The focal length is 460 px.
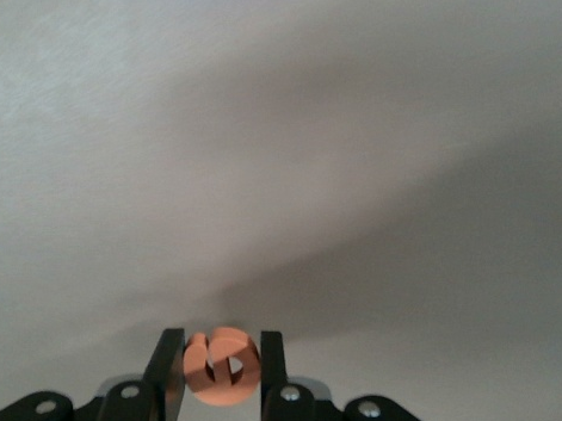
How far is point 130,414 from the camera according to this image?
0.11 meters

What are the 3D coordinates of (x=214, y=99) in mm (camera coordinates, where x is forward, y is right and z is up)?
(159, -23, 39)

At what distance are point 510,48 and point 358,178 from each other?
0.07 meters

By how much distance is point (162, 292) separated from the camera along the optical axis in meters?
0.18

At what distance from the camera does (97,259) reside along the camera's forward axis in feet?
0.57

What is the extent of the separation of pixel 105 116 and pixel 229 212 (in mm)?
56

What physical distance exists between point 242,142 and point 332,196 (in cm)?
3.8

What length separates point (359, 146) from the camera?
166 millimetres

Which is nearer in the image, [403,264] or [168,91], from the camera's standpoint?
[168,91]

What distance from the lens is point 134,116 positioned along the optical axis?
159 mm

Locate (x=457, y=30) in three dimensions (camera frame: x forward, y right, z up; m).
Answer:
(0.155, 0.059, 0.061)

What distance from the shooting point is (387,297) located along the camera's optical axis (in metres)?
0.18

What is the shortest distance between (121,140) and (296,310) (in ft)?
0.30

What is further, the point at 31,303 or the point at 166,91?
the point at 31,303

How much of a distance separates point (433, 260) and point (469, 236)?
0.052 ft

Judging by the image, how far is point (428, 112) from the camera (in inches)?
6.42

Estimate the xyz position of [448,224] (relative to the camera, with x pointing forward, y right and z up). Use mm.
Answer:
(175, 62, -5)

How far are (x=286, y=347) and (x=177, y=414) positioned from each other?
54 mm

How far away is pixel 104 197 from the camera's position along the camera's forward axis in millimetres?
168

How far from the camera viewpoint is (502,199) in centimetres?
17.3

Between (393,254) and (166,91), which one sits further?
(393,254)
